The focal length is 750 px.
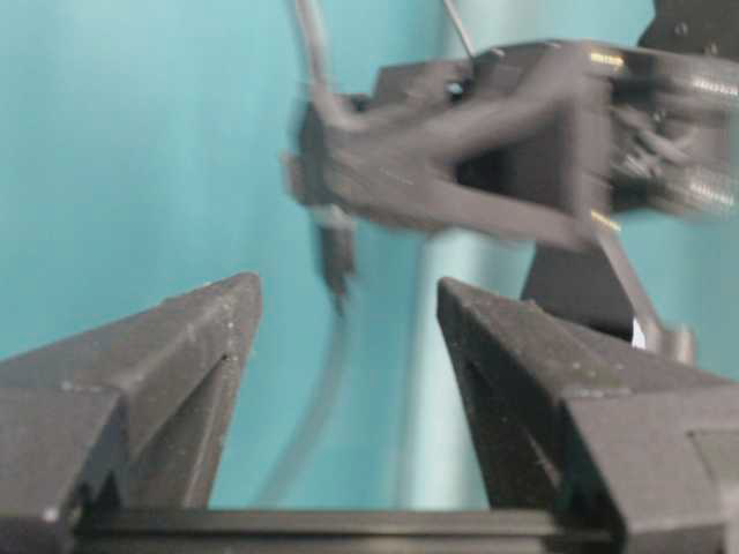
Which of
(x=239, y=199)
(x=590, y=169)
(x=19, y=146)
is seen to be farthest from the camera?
(x=239, y=199)

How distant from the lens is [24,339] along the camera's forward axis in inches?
12.05

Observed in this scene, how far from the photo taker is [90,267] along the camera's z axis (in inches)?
13.01

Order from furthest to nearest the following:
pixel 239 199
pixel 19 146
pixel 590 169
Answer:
1. pixel 239 199
2. pixel 19 146
3. pixel 590 169

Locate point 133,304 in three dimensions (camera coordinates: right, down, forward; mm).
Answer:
(-111, 8, 359)

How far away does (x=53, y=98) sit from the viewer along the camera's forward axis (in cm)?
29.8

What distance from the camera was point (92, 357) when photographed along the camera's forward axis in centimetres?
8.8

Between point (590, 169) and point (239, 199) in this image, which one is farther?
point (239, 199)

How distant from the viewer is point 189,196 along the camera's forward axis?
38.3 cm

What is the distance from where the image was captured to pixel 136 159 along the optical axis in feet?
1.132

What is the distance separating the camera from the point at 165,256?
0.375m

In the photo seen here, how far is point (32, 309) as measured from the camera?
30.7cm

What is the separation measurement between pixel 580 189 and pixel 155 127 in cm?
22.6

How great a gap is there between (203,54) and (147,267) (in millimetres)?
108

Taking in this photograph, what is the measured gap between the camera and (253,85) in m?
0.411

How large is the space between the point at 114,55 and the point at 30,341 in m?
0.126

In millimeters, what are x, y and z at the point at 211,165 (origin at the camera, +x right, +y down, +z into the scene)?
(-80, -64, 393)

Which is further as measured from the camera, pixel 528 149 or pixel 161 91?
pixel 161 91

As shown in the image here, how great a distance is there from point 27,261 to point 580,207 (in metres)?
0.219

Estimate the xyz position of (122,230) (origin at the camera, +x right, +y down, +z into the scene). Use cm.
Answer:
(-11.1, -2.6, 34.5)

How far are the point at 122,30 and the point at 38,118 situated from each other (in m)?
0.058

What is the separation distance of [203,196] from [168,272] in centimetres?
4.5

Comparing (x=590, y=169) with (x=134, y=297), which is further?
(x=134, y=297)
